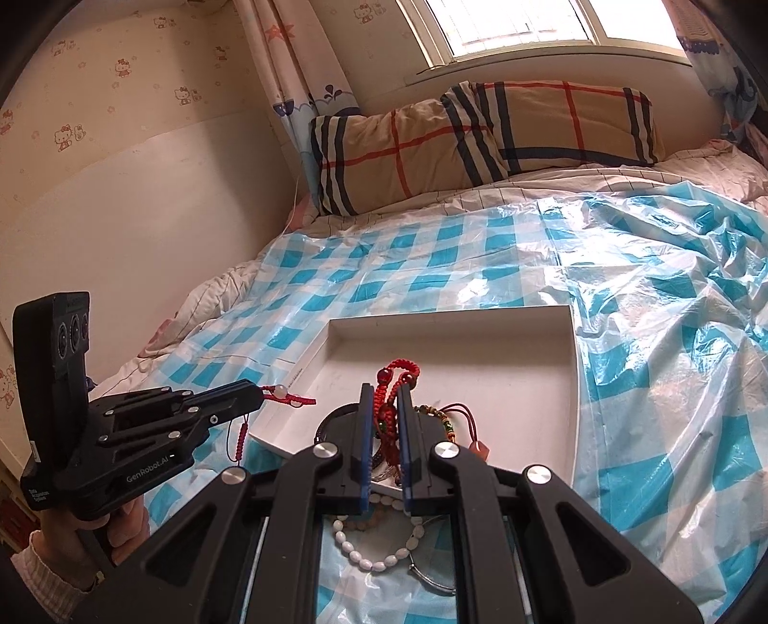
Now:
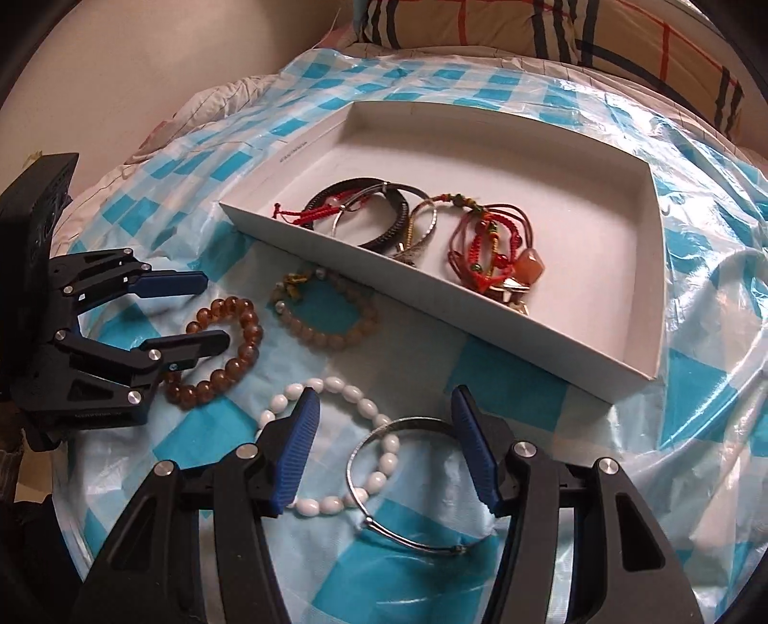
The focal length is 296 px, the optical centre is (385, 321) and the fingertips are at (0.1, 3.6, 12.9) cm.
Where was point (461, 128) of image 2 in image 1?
[417, 330]
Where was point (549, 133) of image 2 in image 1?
[486, 315]
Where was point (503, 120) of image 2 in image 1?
[447, 317]
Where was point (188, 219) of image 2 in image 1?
[223, 438]
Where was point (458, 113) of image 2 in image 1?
[411, 319]
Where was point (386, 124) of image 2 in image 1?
[359, 336]
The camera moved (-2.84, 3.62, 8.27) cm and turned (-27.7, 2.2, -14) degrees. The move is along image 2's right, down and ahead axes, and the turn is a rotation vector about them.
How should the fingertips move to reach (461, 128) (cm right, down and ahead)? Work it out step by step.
In image 1: (417, 330)
Lens distortion: too large to triangulate
Depth by eye ≈ 21.4 cm
Right of the camera ≈ 6.7 cm
Down from the camera ≈ -17.0 cm
From the fingertips = (right, down, depth) - fingertips = (6.7, -17.0, 21.4) - (0.1, 3.6, 12.9) = (6.6, -20.6, 8.5) cm
Would closing now pinch that exact spot? no
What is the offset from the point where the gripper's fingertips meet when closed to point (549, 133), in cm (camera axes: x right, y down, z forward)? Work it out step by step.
In image 1: (486, 315)
Lens distortion: too large to triangulate
Depth by eye ≈ 17.0 cm
Right of the camera ≈ 12.9 cm
Down from the camera ≈ -14.8 cm
From the fingertips = (right, down, depth) - fingertips = (12.9, -14.8, 17.0) - (0.1, 3.6, 12.9) = (12.8, -18.4, 4.1) cm
Would closing now pinch that exact spot? no
